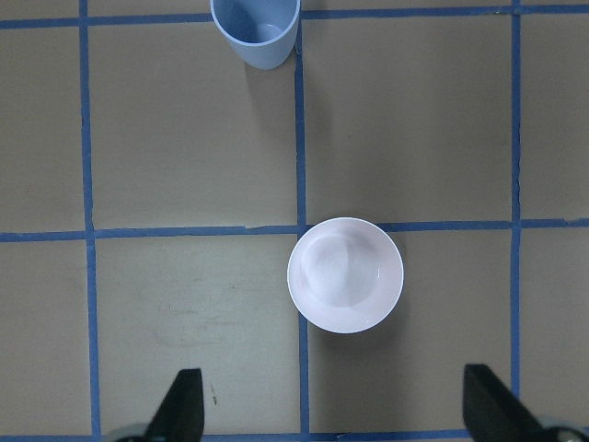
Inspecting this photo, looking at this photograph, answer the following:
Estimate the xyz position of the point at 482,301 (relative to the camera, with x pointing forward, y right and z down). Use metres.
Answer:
(0.481, 0.209, 0.089)

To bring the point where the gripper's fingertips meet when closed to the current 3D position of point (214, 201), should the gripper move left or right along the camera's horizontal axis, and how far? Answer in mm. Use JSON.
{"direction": "left", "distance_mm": 105}

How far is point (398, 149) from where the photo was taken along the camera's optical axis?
477mm

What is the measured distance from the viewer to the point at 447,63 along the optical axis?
0.474m

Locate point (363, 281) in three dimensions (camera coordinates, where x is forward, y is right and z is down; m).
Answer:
(0.479, 0.074, 0.066)

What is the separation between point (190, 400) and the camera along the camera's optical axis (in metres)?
0.130

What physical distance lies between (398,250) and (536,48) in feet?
0.891

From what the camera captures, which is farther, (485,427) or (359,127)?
(359,127)

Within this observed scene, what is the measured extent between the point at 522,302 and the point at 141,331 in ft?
1.420

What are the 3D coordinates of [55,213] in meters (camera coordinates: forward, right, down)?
(0.483, -0.273, -0.011)

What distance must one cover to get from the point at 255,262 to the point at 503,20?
38.7 cm

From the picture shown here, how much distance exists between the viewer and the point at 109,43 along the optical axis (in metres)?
0.477

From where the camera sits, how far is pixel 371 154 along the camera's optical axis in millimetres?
478

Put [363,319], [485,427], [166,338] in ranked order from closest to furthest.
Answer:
[485,427] < [363,319] < [166,338]

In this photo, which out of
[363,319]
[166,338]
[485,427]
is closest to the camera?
[485,427]

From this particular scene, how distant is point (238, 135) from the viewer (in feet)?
1.571

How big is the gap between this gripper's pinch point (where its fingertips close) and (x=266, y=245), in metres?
0.327

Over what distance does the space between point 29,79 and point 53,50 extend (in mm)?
43

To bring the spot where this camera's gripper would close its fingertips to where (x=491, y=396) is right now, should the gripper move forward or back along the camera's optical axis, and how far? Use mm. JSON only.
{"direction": "back", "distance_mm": 36}

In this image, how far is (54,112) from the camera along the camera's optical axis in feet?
1.574

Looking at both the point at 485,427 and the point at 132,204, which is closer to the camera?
the point at 485,427

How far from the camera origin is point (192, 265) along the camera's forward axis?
0.484 metres

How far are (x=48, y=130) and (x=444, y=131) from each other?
0.444 metres

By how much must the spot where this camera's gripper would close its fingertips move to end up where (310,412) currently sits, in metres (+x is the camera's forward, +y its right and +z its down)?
(0.327, 0.003, 0.158)

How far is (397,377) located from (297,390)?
0.374 feet

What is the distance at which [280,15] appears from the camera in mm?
468
